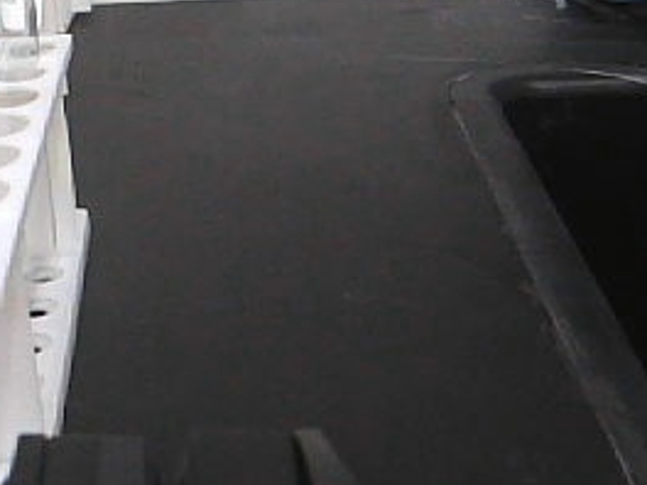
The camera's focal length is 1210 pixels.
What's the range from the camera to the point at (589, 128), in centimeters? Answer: 73
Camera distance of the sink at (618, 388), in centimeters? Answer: 45
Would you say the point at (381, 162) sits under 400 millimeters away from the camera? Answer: no
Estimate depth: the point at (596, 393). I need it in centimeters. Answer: 45
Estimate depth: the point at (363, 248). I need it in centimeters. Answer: 55
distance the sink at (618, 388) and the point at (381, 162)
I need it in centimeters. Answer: 22
